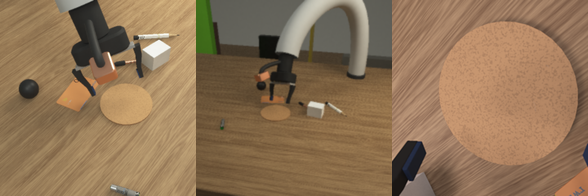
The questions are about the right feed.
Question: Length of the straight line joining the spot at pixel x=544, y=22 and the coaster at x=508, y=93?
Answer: 1.9 inches

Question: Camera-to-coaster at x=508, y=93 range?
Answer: 4.5 inches

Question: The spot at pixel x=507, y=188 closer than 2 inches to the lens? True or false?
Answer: false

